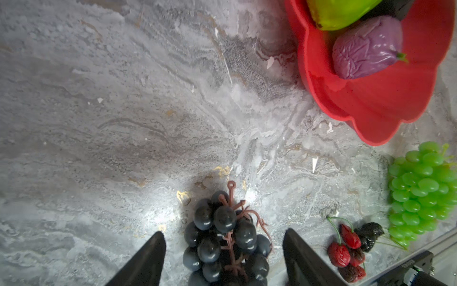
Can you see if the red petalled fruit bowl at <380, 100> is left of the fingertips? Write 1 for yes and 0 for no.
0
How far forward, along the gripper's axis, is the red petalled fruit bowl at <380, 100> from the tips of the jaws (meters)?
0.146 meters
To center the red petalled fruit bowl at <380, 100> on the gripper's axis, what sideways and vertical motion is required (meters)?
0.205 meters right, then 0.046 meters up
